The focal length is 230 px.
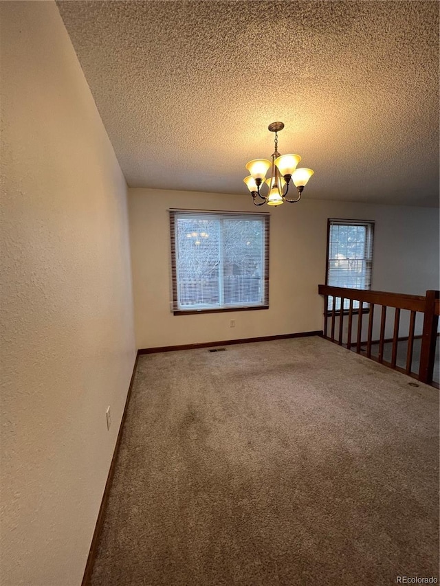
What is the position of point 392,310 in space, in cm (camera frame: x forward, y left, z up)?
(451, -336, -34)

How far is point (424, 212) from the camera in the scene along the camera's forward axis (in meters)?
4.48

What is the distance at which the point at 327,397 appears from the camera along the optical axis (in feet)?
7.25

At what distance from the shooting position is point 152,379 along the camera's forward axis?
8.52 feet

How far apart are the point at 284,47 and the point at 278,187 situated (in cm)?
85

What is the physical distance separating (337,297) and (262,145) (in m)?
2.70

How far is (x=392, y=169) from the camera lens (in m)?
2.65

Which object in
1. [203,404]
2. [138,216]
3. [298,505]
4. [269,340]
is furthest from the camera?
[269,340]

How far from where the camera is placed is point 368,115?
1656 millimetres

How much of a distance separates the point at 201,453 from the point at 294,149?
2636 millimetres

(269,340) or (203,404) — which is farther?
(269,340)

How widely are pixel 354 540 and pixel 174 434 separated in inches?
46.4

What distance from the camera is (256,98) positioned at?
1.45 meters

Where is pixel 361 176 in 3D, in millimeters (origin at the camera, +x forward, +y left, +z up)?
(2873, -1758, 1445)

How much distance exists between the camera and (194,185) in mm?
3088

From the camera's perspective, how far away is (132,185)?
309cm

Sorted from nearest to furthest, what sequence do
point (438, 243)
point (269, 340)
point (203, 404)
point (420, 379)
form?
1. point (203, 404)
2. point (420, 379)
3. point (269, 340)
4. point (438, 243)

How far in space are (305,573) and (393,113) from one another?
2.67 meters

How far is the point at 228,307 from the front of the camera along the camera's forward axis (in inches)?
144

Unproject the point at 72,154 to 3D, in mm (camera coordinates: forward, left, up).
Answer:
(1016, 649, 608)

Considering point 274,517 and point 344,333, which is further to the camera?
point 344,333

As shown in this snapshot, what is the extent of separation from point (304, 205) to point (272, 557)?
13.3ft

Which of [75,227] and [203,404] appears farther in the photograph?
[203,404]
